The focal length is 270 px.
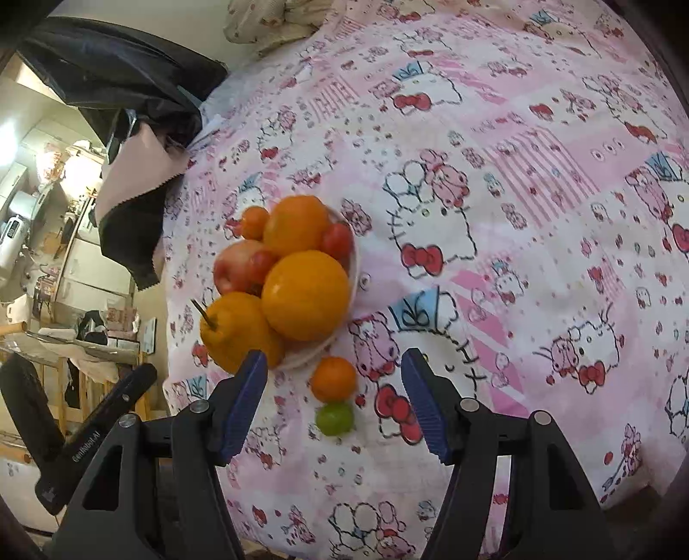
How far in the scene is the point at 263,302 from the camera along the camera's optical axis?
0.222 m

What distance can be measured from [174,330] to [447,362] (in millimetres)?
465

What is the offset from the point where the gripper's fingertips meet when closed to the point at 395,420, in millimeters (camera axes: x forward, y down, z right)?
(73, 78, 52)

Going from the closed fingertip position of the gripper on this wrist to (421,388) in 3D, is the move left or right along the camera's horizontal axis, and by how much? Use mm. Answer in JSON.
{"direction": "right", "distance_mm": 32}

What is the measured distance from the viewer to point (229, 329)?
0.661 feet

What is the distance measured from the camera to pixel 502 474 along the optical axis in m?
0.134

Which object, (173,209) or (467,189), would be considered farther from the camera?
(173,209)

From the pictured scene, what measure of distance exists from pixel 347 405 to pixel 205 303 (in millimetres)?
293

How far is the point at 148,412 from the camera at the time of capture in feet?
3.849

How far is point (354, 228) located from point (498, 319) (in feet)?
0.583

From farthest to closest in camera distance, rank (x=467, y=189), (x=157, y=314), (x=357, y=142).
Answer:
(x=157, y=314), (x=357, y=142), (x=467, y=189)

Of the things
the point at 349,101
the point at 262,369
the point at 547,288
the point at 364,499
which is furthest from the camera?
the point at 349,101

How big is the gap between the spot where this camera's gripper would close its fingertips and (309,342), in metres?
0.126

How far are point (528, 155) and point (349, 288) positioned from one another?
8.78 inches

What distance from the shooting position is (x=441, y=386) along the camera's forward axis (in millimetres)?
86

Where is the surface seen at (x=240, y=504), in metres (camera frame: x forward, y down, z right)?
(0.246, 0.287, -0.123)

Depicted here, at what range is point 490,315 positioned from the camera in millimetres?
182

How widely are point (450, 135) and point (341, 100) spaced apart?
0.221 metres

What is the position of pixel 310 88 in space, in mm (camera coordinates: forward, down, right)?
(420, -392, -46)

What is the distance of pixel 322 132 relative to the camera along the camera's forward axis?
1.203 ft

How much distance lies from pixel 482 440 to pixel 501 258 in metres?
0.176

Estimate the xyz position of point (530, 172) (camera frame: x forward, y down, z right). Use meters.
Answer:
(0.179, -0.106, 0.183)

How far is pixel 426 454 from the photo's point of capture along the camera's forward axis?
0.175m

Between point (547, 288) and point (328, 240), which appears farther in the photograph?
point (328, 240)

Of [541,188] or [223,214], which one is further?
[223,214]

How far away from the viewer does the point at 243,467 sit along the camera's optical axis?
26.5 centimetres

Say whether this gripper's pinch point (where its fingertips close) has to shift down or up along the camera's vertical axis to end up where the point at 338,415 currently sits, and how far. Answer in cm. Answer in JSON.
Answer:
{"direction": "down", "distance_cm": 7.8}
